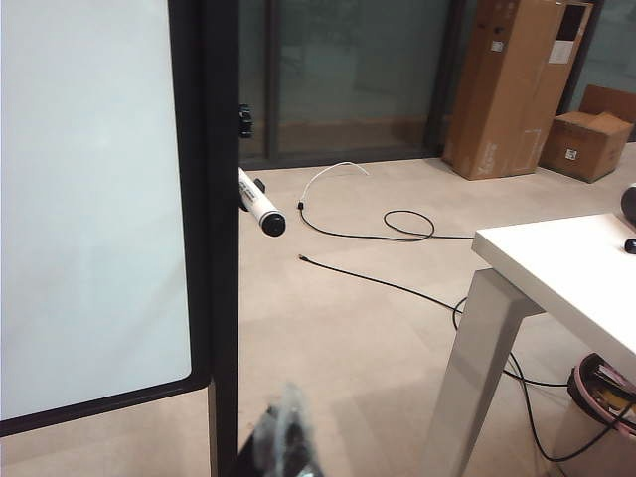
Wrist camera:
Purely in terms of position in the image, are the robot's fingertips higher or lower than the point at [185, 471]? Higher
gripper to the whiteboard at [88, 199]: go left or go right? Left
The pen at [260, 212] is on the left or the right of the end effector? Left
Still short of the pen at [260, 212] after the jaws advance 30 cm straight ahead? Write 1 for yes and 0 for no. 0
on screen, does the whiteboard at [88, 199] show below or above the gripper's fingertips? Above
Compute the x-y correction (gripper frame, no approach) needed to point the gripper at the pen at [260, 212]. 3 cm left, 5 cm down
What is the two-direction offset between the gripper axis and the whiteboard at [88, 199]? 14 cm left, 4 cm down
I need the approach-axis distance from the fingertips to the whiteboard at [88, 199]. 19 cm
